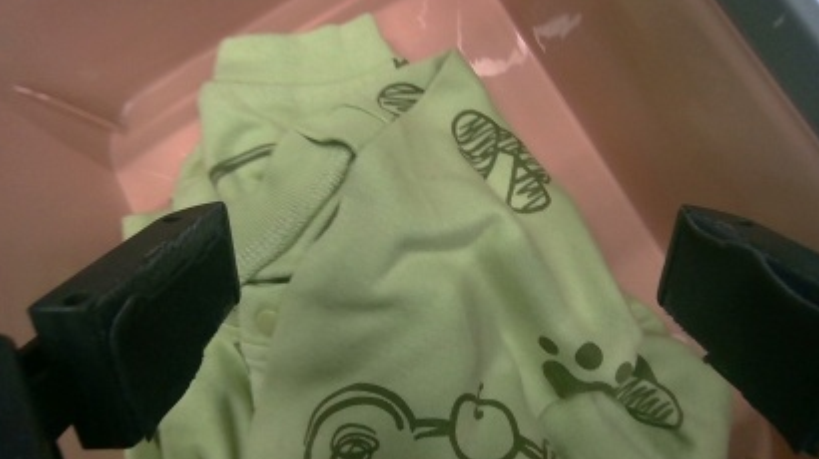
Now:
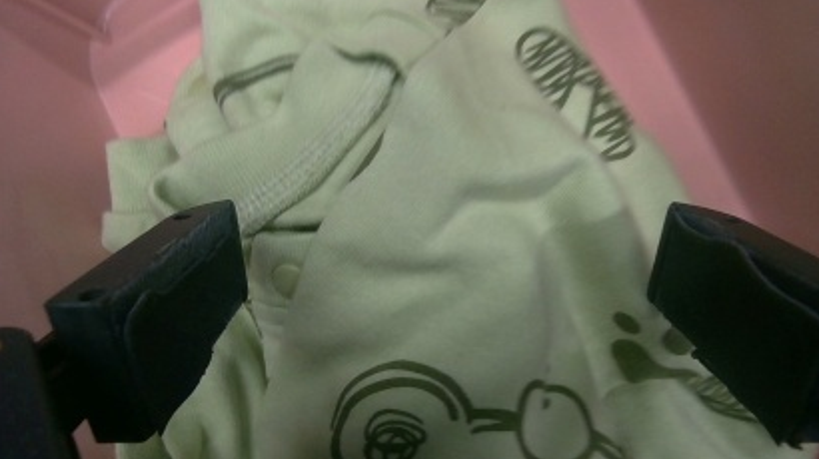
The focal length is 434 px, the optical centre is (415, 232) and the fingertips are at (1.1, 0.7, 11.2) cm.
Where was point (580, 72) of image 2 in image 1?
[502, 144]
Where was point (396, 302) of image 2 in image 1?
[353, 336]
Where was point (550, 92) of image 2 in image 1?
[479, 161]
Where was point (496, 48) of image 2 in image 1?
[433, 129]
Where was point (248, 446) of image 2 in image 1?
out of view
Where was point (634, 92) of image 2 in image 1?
[554, 155]
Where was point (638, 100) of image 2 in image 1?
[557, 161]
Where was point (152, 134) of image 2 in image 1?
[161, 209]
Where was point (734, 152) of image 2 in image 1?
[641, 199]
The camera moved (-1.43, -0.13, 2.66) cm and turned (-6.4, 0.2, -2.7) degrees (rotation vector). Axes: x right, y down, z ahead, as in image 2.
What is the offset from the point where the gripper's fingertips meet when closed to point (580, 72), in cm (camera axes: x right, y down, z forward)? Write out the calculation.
Match in image 1: (502, 144)
Lens distortion: small
With the camera's turn undone = (502, 144) rotated by (6.4, -0.2, 2.7) degrees = (508, 97)
Disparity in x = 508 - 580 = -72 px
Pixels from centre = 508 - 415 = 93 px
Depth = (focal length · move right - pixels from centre · move ahead) / disparity = (434 · (-1.43) - 93 · 2.66) / (-72) = (-620.62 - 247.38) / (-72) = -868 / (-72) = 12.1 cm
Right of the camera = (x - centre x) · depth / focal length = (580 - 415) · 12.1 / 434 = 4.6 cm
Down from the camera = (y - centre y) · depth / focal length = (72 - 232) · 12.1 / 434 = -4.5 cm
Offset = (right, down, depth) - fingertips = (4.6, -4.5, 12.1) - (1.1, 0.7, 11.2) = (3.5, -5.2, 0.9) cm
Between the fingers? no
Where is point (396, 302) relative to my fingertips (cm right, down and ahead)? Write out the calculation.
Match in image 1: (353, 336)
Lens distortion: small
With the camera's turn undone = (353, 336) rotated by (6.4, -0.2, 2.7) degrees = (349, 283)
Disparity in x = 349 - 396 = -47 px
Pixels from centre = 349 - 415 = -66 px
Depth = (focal length · move right - pixels from centre · move ahead) / disparity = (434 · (-1.43) - (-66) · 2.66) / (-47) = (-620.62 - (-175.56)) / (-47) = -445.06 / (-47) = 9.5 cm
Right of the camera = (x - centre x) · depth / focal length = (396 - 415) · 9.5 / 434 = -0.4 cm
Down from the camera = (y - centre y) · depth / focal length = (302 - 232) · 9.5 / 434 = 1.5 cm
Offset = (right, down, depth) - fingertips = (-0.4, 1.5, 9.5) - (1.1, 0.7, 11.2) = (-1.5, 0.8, -1.7) cm
Between the fingers? yes
